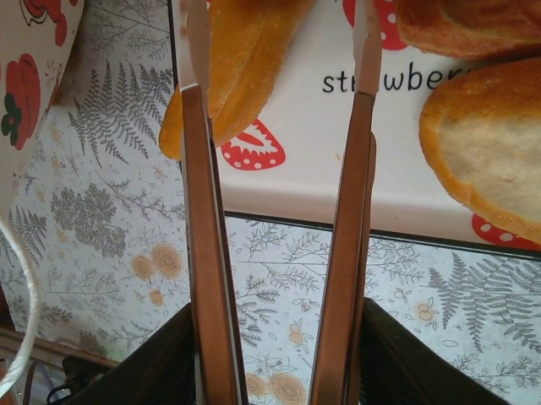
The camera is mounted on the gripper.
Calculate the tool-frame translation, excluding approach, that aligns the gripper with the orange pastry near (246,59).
To line the gripper up with the orange pastry near (246,59) in its own frame, it should move 1.8cm to the left and 6.1cm up.
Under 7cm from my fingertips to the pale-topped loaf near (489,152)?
No.
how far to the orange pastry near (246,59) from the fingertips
Distance is 16.0cm.
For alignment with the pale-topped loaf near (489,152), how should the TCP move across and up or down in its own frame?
It's 10.3cm to the right and 2.4cm up in the gripper's frame.
